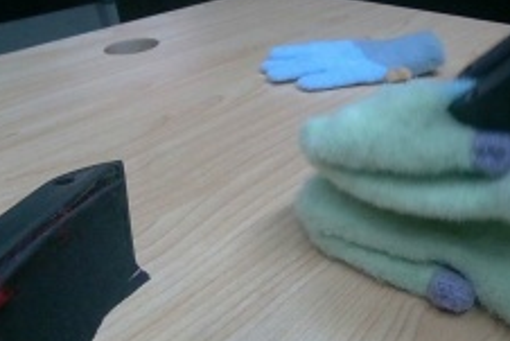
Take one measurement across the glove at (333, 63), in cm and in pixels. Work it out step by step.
Actual size ≈ 13.1 cm
Edges: (262, 70), (442, 54)
Apparent size = √((442 − 262)² + (70 − 54)²) = 181 px
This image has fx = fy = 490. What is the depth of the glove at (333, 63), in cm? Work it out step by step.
Depth = focal length × actual size ÷ apparent size = 490 × 13.1 ÷ 181 = 35.5 cm
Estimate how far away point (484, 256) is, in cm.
16.4
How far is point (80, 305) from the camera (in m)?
0.07
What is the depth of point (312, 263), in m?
0.19
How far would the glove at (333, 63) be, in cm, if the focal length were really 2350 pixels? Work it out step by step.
Depth = focal length × actual size ÷ apparent size = 2350 × 13.1 ÷ 181 = 170.1 cm
